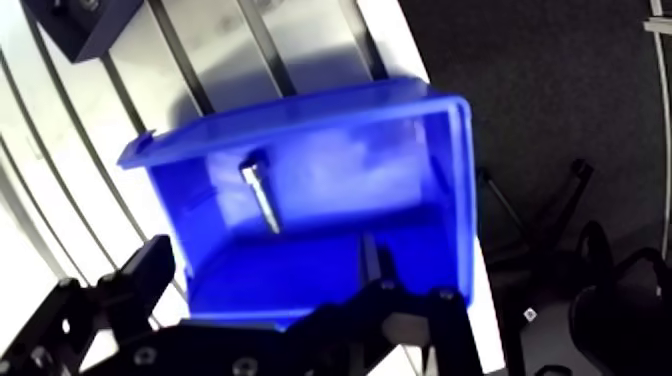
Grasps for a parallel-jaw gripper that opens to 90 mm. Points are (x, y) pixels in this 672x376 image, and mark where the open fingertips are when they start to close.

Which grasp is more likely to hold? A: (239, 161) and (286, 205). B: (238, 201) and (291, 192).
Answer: B

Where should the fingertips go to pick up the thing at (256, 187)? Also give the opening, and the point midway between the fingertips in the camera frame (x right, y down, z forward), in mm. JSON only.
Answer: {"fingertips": [[234, 194], [293, 191]], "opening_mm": 38, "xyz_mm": [-42, -3, 233]}

